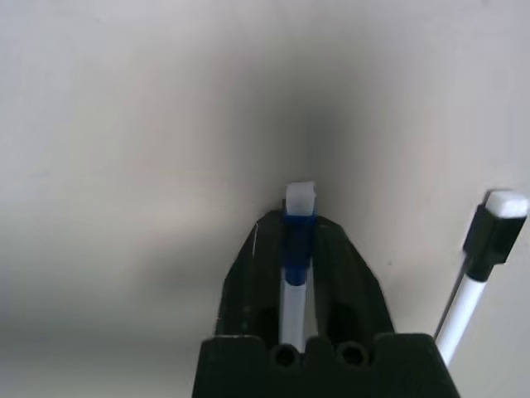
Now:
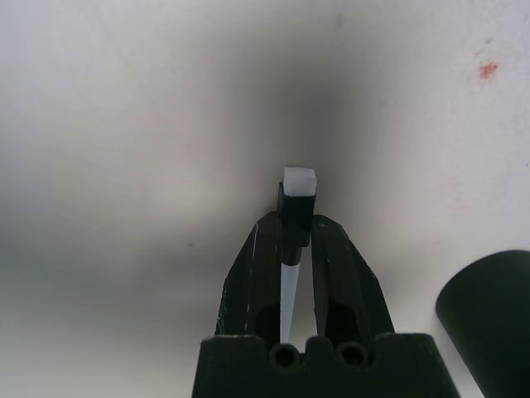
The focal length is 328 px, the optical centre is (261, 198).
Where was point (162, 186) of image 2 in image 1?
[400, 208]
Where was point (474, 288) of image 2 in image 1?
out of view
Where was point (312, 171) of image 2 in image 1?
moved
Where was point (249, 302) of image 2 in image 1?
on the gripper
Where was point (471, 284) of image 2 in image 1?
out of view
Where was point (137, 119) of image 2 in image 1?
[398, 148]
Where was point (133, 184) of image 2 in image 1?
[376, 207]
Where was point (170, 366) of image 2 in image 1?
hidden
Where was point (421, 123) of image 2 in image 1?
out of view
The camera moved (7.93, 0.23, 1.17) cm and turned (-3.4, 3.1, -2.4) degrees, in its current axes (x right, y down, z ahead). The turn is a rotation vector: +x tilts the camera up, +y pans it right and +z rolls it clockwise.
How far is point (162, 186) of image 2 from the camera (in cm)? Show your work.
In image 1: (400, 208)
Lens distortion: small
Without the rotation = (400, 208) rotated by (3.4, -3.1, 2.4) degrees = (379, 194)
Shift in x = 379 - 162 = 217 px
Pixels from centre = 379 - 261 = 118 px
Depth = (focal length * move right - pixels from centre * move ahead) / shift = (328 * 7.93 - 118 * 1.17) / 217 = (2601.04 - 138.06) / 217 = 2462.98 / 217 = 11.4 cm
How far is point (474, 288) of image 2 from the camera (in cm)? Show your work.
In image 1: out of view, so can't triangulate
Depth by eye ~ 14.7 cm
